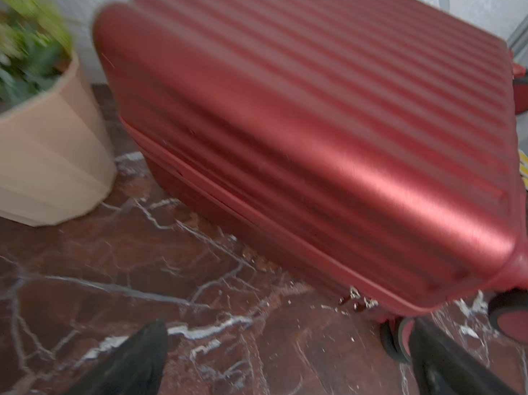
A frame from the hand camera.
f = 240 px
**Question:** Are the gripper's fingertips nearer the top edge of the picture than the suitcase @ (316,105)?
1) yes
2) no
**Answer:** 2)

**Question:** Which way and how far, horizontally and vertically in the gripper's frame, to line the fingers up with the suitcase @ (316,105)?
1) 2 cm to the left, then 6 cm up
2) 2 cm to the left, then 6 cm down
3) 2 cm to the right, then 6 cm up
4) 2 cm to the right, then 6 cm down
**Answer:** 3)

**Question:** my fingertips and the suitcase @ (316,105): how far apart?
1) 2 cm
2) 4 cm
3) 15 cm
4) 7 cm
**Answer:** 3)

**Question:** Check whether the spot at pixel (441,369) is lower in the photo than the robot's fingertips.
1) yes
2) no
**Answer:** 1)

